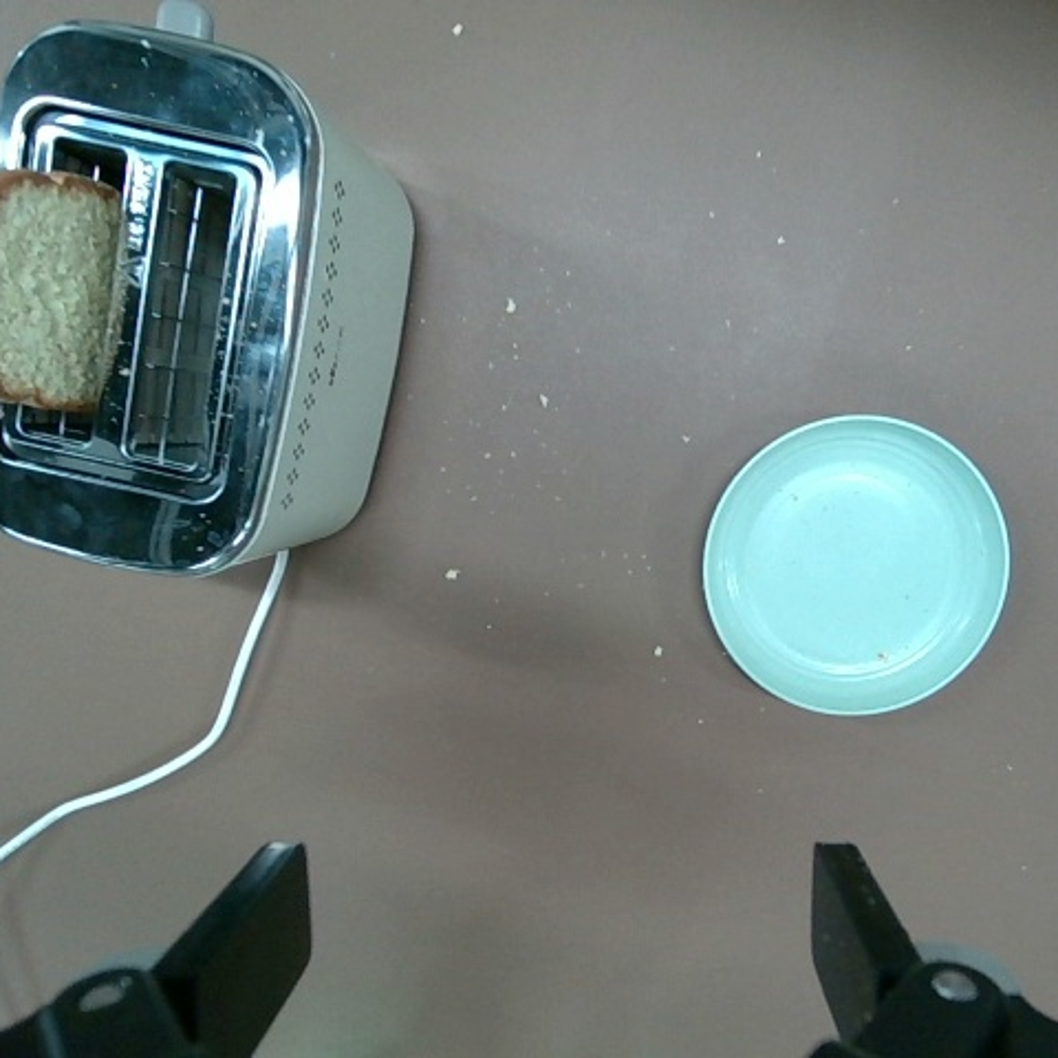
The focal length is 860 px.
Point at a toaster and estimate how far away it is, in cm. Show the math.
Position in the image: (170, 311)
Edge pixels: (163, 570), (214, 44)
Apparent span = sqrt((214 - 163)^2 + (570 - 44)^2) = 528 px
Physical span ≈ 24.2 cm
Depth = focal length * physical span / apparent span = 860 * 24.2 / 528 = 39.4 cm
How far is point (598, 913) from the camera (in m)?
0.616
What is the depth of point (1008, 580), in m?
0.574
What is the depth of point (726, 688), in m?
0.591
